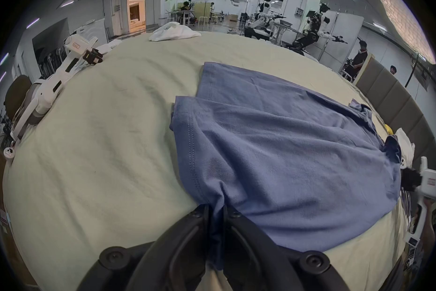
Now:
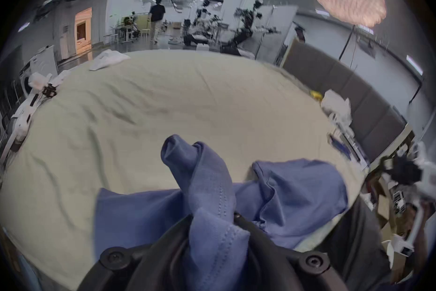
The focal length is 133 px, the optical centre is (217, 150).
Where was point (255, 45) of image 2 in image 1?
[318, 50]
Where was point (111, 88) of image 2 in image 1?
[193, 69]
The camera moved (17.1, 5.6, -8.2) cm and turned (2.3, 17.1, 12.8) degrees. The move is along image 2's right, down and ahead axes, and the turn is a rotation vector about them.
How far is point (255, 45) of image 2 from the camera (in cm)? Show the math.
Match in image 1: (318, 50)
Lens distortion: too large to triangulate
Depth ≈ 278.2 cm
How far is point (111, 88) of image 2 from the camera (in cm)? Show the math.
Match in image 1: (193, 69)
Lens distortion: too large to triangulate
Depth ≈ 28.6 cm
